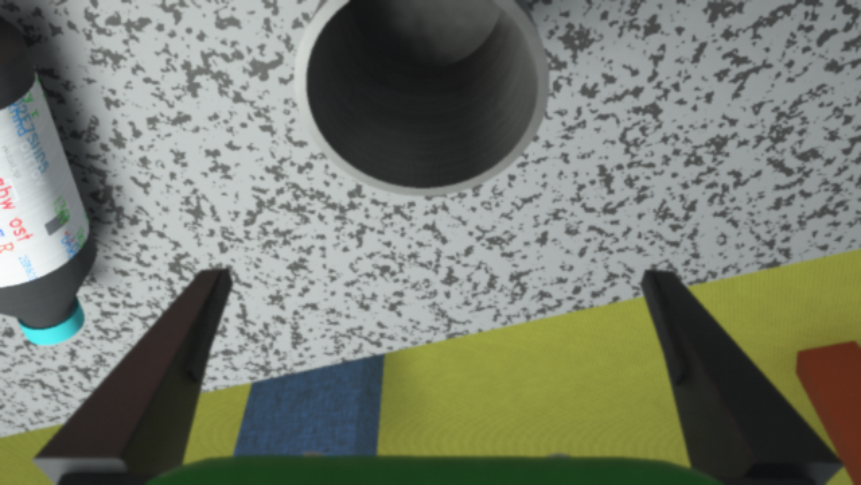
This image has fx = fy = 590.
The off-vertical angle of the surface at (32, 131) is 7°.
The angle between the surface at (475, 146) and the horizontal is 88°.
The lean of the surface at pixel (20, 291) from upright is 62°.
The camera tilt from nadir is 43°.
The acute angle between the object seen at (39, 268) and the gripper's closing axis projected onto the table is 82°.
